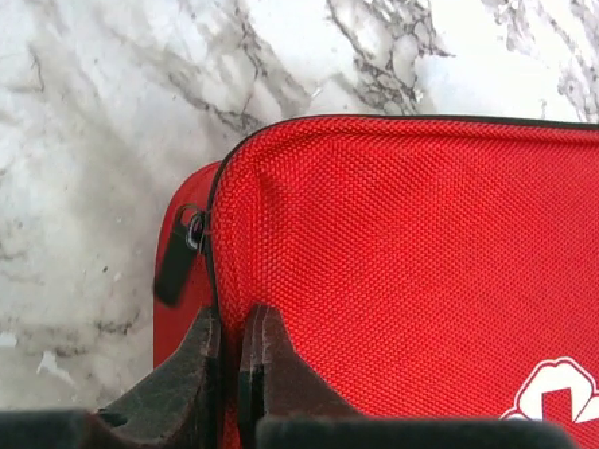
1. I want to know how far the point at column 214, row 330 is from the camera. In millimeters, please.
The depth is 119 millimeters.
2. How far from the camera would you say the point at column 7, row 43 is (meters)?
0.195 meters or so.
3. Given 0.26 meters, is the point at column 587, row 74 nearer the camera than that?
No.
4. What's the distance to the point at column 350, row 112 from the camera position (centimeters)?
Approximately 26.3 centimeters.
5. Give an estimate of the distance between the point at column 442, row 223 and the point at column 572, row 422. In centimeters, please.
roughly 9.5 centimeters
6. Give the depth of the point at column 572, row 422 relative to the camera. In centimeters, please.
Somewhere near 19.4 centimeters.
